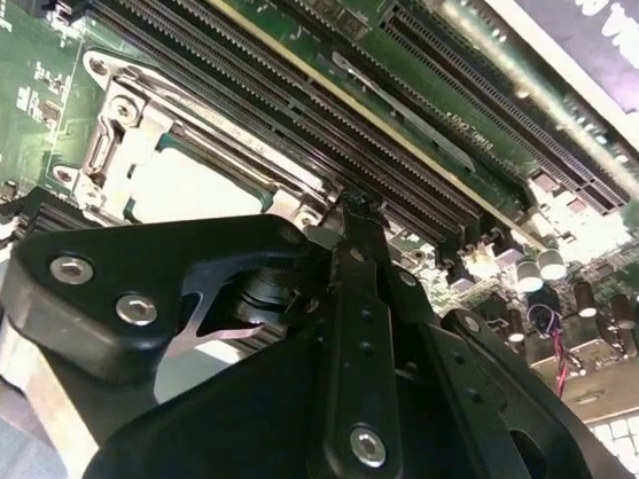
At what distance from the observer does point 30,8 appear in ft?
0.36

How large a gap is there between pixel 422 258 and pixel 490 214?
3.7 cm

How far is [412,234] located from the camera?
0.17m

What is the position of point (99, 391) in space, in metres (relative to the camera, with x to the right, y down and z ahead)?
(-0.032, 0.022, 0.067)

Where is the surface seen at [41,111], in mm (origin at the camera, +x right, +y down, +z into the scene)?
(-95, -44, 156)

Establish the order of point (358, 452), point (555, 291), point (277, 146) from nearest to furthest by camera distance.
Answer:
point (358, 452), point (277, 146), point (555, 291)

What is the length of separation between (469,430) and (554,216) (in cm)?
10.2

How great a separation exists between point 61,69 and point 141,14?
3.9 cm

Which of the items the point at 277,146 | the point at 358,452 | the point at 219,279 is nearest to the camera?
the point at 358,452

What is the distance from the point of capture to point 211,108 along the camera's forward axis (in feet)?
0.46

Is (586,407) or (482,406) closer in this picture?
(482,406)

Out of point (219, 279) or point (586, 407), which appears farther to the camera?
point (586, 407)

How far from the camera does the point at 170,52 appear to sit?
0.13 m

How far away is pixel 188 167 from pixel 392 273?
77 millimetres

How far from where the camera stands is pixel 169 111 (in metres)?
0.14

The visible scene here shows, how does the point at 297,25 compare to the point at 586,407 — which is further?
the point at 586,407

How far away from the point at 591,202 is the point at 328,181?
0.264ft

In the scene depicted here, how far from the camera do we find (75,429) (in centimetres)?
6.3

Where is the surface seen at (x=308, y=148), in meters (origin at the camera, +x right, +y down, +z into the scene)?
(-0.004, -0.029, 0.146)

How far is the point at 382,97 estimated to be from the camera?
0.13m

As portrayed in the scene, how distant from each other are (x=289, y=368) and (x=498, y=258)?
0.300 feet

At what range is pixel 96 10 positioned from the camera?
0.12 m

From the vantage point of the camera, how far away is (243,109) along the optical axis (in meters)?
0.14
